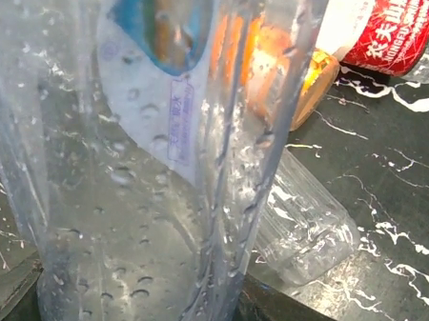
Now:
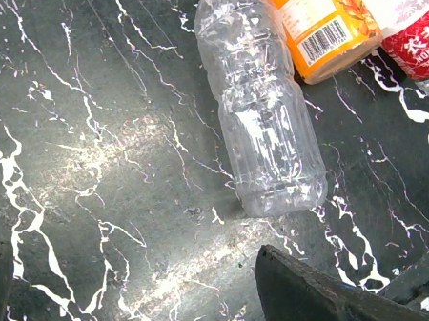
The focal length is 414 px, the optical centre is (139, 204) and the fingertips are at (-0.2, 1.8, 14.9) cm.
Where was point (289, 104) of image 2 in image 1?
[276, 165]
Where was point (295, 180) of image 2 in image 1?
[318, 234]
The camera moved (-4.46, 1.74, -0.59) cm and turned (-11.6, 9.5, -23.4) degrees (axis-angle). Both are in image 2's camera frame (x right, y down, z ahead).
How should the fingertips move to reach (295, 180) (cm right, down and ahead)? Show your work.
In image 1: (318, 234)
Lens distortion: small
With the camera's turn undone = (318, 234) rotated by (11.6, -9.5, 23.4) degrees = (233, 204)
Shift in x = 233 − 295 = -62 px
Pixels from centre = 233 − 139 = 94 px
Depth = (focal length × move right − pixels from centre × move ahead) / shift = (414 × (-4.46) − 94 × (-0.59)) / (-62) = (-1846.44 − (-55.46)) / (-62) = -1790.98 / (-62) = 28.9 cm
Right of the camera = (x − centre x) × depth / focal length = (295 − 139) × 28.9 / 414 = 10.9 cm
Down from the camera = (y − centre y) × depth / focal length = (180 − 204) × 28.9 / 414 = -1.7 cm
From the fingertips = (right, down, depth) − fingertips = (10.9, -1.7, 28.9) − (-0.2, 1.8, 14.9) = (11.1, -3.5, 14.0) cm
Would the fingertips close on that exact spot? no
